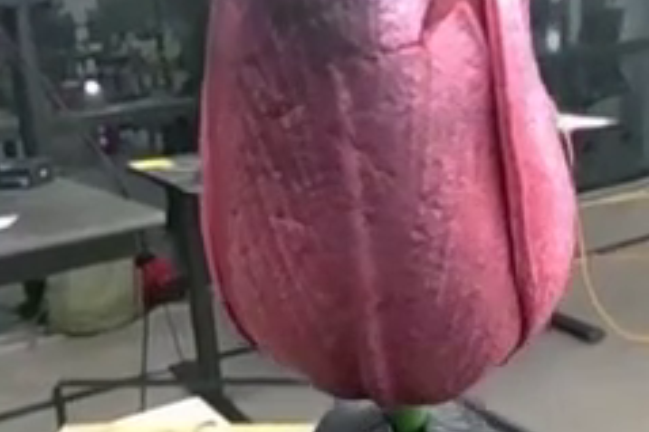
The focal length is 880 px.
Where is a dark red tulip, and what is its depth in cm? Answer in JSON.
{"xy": [386, 177], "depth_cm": 8.5}
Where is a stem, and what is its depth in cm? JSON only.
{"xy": [405, 419], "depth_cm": 9.5}
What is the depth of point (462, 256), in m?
0.088
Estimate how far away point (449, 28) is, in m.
0.086
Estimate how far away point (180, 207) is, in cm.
271.8
